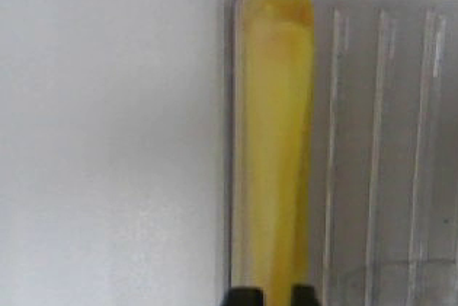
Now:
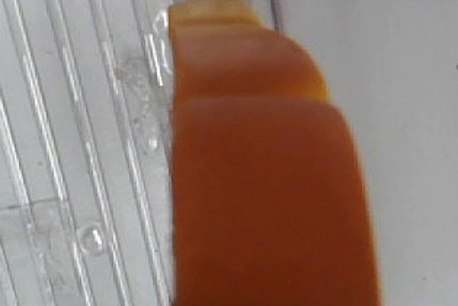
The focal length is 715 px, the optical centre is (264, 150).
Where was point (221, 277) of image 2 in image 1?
moved
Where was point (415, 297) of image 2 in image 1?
out of view
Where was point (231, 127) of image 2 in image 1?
moved
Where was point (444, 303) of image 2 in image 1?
out of view
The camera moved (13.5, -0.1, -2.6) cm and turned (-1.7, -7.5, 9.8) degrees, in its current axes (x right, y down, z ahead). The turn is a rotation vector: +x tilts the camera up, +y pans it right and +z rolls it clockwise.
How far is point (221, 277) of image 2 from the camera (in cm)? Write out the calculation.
Match in image 1: it moved, so can't triangulate
Depth by eye ≈ 6.5 cm
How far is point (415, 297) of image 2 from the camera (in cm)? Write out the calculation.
Match in image 1: out of view, so can't triangulate
Depth by eye ≈ 20.8 cm
